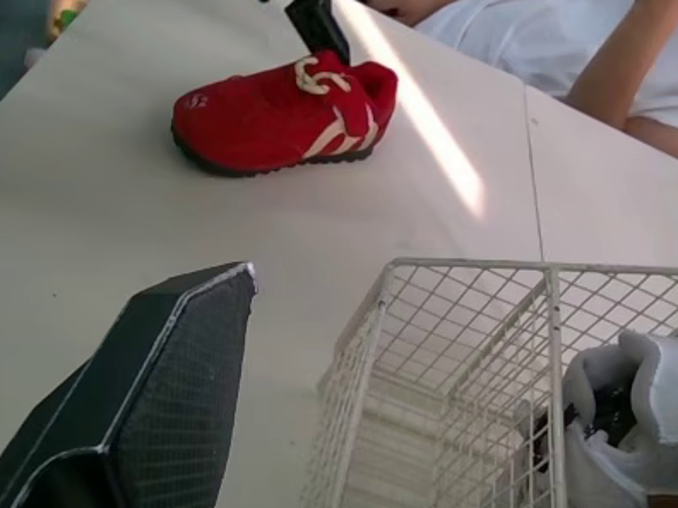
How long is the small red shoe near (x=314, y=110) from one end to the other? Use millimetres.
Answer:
Approximately 154 millimetres
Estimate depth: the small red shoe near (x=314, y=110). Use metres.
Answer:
Approximately 0.438 metres
